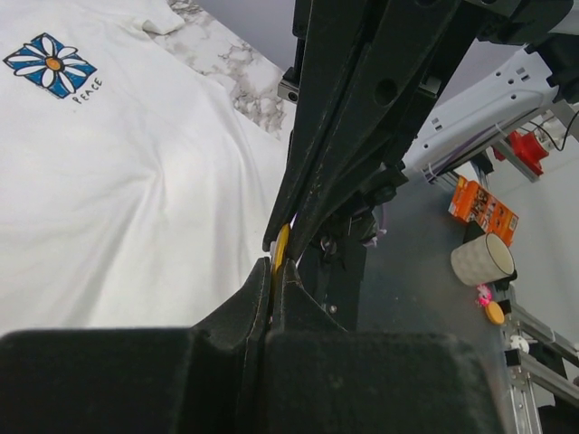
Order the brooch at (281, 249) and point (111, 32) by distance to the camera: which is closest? The brooch at (281, 249)
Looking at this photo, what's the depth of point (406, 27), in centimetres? Approximately 11.6cm
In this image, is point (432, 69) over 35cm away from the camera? No
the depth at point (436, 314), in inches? Approximately 24.8in
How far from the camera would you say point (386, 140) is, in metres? Approximately 0.175m
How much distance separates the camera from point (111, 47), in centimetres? Approximately 47.8cm
